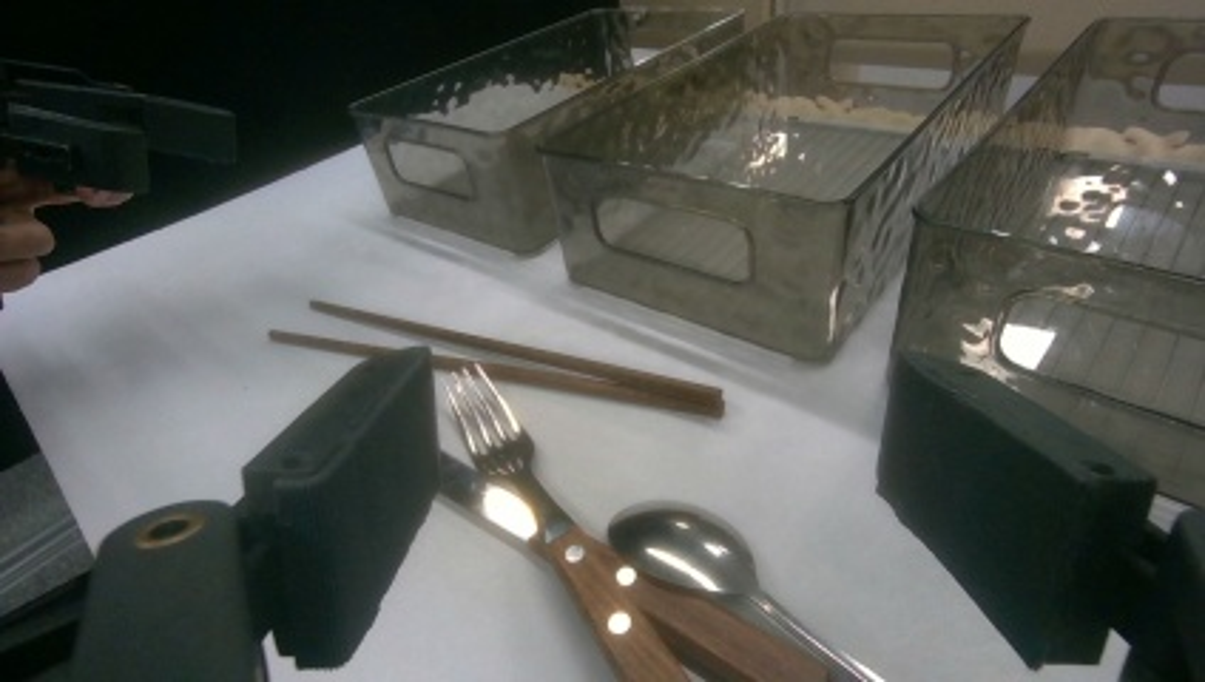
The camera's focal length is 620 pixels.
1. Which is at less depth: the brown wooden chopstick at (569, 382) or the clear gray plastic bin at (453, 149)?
The brown wooden chopstick
